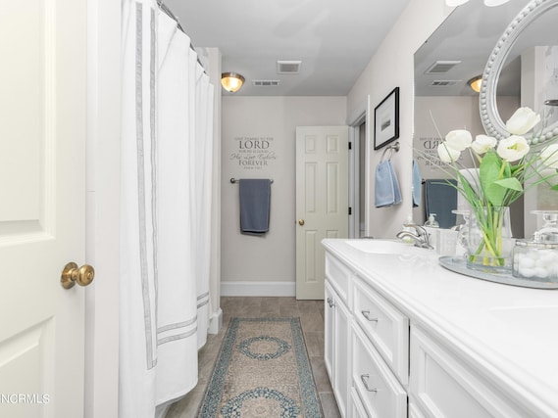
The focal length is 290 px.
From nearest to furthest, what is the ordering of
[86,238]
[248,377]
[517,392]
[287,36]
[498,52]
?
[517,392] < [86,238] < [498,52] < [248,377] < [287,36]

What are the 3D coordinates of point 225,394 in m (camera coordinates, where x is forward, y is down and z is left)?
(1.57, 1.03, 0.30)

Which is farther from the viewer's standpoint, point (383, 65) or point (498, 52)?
point (383, 65)

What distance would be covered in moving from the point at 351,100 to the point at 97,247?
117 inches

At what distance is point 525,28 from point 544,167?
1.80 ft

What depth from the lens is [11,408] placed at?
0.60 m

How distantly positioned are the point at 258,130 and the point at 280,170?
0.54 meters

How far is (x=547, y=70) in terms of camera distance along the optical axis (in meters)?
0.95

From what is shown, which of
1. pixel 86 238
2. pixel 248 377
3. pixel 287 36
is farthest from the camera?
pixel 287 36

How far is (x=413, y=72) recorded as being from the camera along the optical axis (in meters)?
1.72

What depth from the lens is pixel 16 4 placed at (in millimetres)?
603

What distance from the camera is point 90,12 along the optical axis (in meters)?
0.83

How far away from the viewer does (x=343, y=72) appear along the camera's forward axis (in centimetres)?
277

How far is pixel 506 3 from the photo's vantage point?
1108 mm

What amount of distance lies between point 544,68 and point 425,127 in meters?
0.63

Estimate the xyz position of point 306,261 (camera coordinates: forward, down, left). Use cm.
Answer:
(323, 60, -31)

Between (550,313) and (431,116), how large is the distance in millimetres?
1178

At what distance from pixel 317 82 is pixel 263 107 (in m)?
0.70

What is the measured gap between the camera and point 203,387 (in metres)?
1.64

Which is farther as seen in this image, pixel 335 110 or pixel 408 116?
pixel 335 110

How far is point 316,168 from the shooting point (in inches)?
128

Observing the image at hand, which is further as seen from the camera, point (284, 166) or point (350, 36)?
point (284, 166)

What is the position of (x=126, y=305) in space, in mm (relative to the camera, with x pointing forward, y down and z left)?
(1048, 358, 565)
